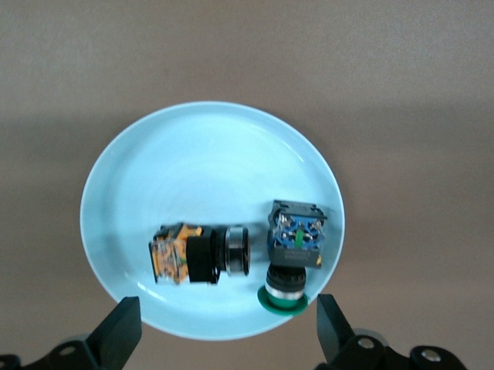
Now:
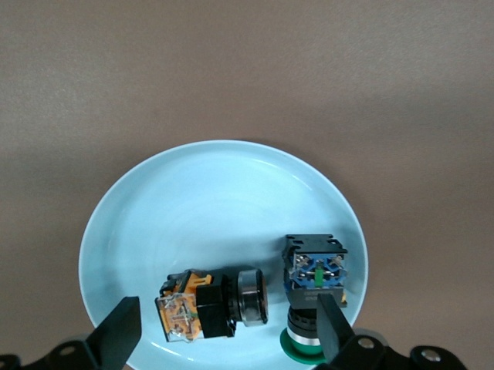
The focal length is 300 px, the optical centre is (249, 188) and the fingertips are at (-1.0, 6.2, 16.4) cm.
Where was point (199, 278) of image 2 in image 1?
[190, 229]
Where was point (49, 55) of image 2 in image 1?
[69, 1]
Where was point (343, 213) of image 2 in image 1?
[329, 187]
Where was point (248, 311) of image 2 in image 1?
[232, 261]
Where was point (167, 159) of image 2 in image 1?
[171, 115]
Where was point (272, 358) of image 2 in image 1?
[249, 311]
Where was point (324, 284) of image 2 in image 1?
[303, 245]
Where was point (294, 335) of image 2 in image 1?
[271, 289]
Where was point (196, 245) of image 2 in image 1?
[190, 201]
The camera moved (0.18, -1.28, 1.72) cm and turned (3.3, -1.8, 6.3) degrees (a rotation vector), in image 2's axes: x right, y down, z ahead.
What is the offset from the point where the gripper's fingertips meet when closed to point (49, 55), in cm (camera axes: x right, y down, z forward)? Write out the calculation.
In image 1: (69, 1)
Lens distortion: small
Without the rotation = (69, 1) rotated by (-3.3, 1.8, -6.3) degrees = (69, 46)
Shift in x = 69 − 49 = 20 px
Pixels from centre = 69 − 249 = -180 px
Depth = (focal length × move right − pixels from centre × move ahead) / shift = (300 × 0.18 − (-180) × 1.72) / 20 = (54 − (-309.6)) / 20 = 363.6 / 20 = 18.2 cm
Right of the camera ≈ -12.3 cm
Down from the camera ≈ -8.2 cm
From the fingertips = (right, down, depth) − fingertips = (-12.3, -8.2, 18.2) − (-1.0, 6.2, 16.4) = (-11.3, -14.4, 1.8) cm
Is that point where the fingertips would close? no
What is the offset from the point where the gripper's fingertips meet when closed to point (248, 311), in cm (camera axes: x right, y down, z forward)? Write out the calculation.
In image 1: (232, 261)
Lens distortion: small
Without the rotation = (232, 261) rotated by (-3.3, 1.8, -6.3) degrees = (250, 280)
Shift in y = 280 − 311 = -31 px
Pixels from centre = 280 − 188 = 92 px
Depth = (focal length × move down − pixels from centre × move ahead) / shift = (300 × (-1.28) − 92 × 1.72) / (-31) = (-384 − 158.24) / (-31) = -542.24 / (-31) = 17.5 cm
Right of the camera = (x − centre x) × depth / focal length = (248 − 249) × 17.5 / 300 = -0.1 cm
Down from the camera = (y − centre y) × depth / focal length = (311 − 188) × 17.5 / 300 = 7.2 cm
From the fingertips = (right, down, depth) − fingertips = (-0.1, 7.2, 17.5) − (-1.0, 6.2, 16.4) = (0.9, 1.0, 1.1) cm
Is that point where the fingertips would close? maybe
